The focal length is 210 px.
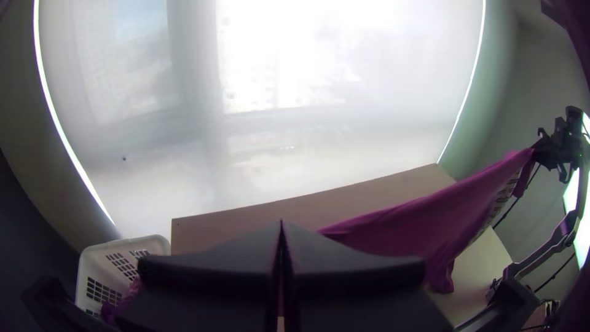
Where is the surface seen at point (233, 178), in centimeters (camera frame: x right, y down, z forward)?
(-17.1, 3.0, 76.1)

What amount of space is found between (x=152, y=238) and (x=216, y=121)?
0.42m

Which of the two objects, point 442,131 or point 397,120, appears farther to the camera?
point 442,131

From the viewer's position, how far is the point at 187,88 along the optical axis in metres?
0.52

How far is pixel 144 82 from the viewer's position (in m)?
0.47

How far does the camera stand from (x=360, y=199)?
707 mm

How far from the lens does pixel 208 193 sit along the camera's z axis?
30.45 inches

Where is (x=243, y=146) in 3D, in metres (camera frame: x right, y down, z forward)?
(-0.123, -0.078, 0.690)

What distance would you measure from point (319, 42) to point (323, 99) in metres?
0.19

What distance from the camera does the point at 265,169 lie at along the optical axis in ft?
2.54

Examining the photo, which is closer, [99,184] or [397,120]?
[99,184]

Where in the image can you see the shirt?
[431, 215]

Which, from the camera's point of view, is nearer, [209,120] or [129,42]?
[129,42]

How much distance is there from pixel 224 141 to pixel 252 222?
0.27 metres

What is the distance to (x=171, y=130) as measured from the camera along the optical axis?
581 mm

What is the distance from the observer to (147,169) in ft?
2.08

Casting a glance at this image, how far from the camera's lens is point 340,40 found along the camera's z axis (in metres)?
0.54

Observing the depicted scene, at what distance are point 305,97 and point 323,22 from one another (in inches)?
9.71
